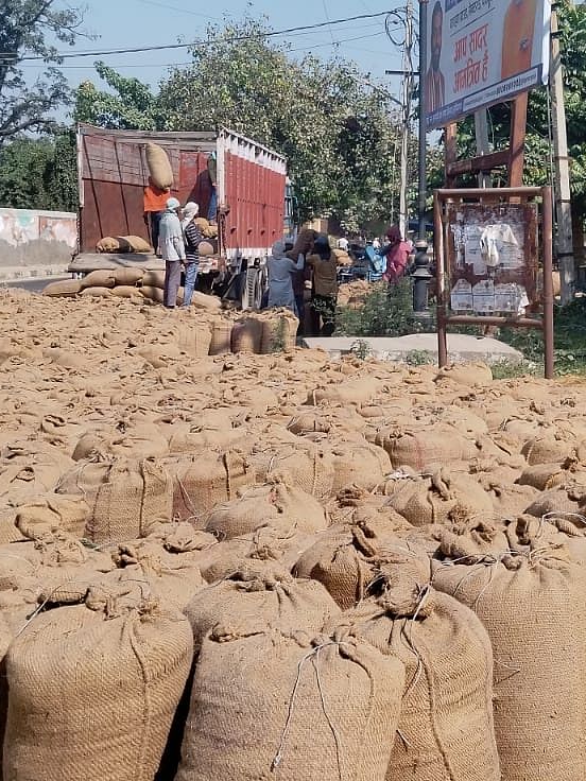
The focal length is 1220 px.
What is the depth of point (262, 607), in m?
2.980
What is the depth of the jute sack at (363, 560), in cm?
334.8
